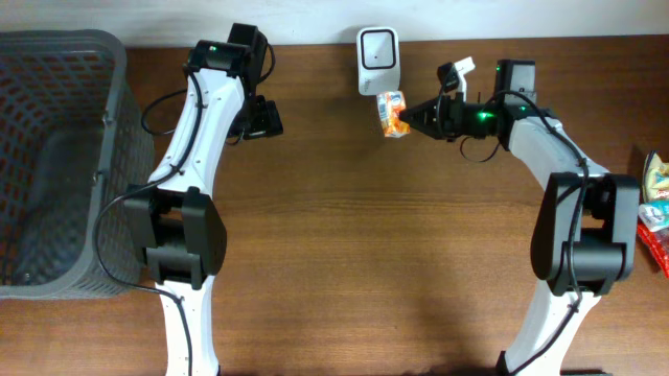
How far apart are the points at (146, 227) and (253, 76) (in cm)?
25.3
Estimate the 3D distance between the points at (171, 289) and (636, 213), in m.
0.54
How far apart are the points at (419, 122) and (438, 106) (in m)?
0.04
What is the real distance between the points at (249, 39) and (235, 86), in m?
0.13
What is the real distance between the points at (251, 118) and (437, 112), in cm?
31.3
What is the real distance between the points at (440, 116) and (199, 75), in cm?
40.9
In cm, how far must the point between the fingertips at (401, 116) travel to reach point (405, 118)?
0.8
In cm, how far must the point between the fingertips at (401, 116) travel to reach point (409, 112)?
1.5
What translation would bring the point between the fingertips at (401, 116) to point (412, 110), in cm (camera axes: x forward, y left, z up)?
-0.8, -1.7, 1.0
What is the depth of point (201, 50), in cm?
62.8
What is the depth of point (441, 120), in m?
0.81
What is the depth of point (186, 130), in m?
0.57
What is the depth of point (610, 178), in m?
0.54
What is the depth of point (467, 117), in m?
0.79
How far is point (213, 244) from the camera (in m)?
0.56
